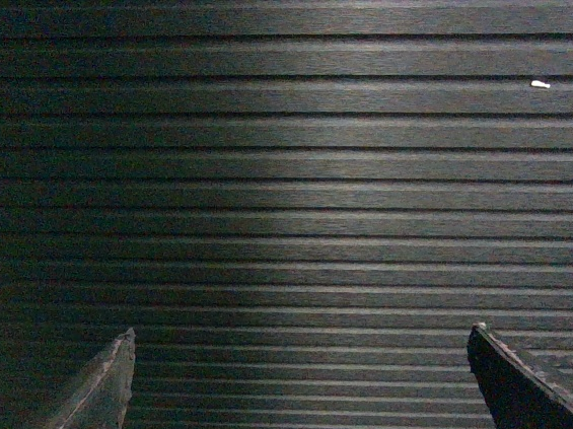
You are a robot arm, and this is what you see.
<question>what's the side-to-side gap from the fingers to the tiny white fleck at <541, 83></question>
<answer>16.7 centimetres to the right.</answer>
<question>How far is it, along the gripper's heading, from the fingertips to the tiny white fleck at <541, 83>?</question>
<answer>20.3 centimetres.</answer>
